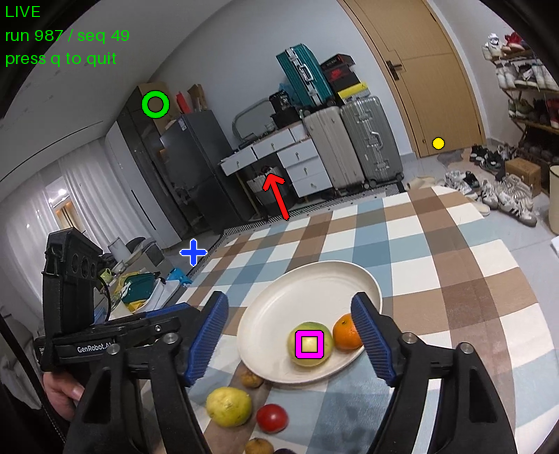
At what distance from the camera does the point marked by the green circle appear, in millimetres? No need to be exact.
About 2117 mm
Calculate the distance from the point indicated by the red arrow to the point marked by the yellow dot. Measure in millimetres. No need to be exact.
About 2026 mm
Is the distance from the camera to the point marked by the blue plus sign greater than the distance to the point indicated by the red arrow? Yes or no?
Yes
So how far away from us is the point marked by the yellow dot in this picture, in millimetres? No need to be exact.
About 1856 mm
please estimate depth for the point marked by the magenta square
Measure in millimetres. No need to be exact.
About 209 mm
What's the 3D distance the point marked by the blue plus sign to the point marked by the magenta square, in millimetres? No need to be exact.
About 2826 mm
